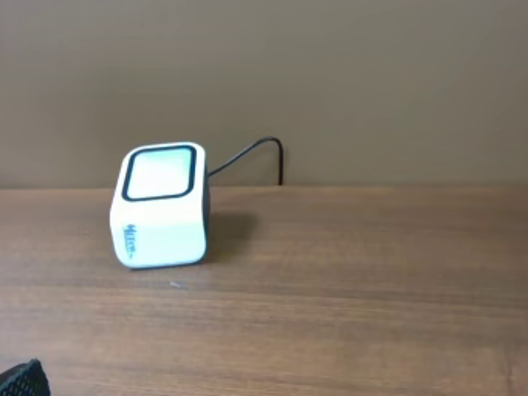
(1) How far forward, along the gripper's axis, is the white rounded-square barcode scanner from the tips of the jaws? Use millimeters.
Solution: about 356 millimetres
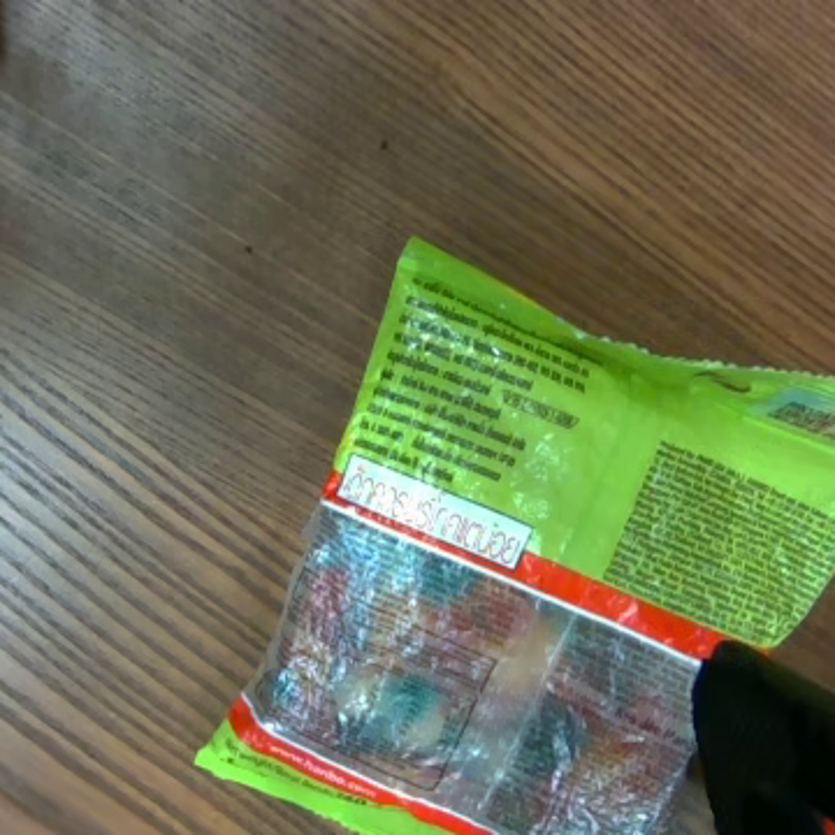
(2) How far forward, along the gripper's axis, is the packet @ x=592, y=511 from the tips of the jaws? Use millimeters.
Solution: about 88 millimetres
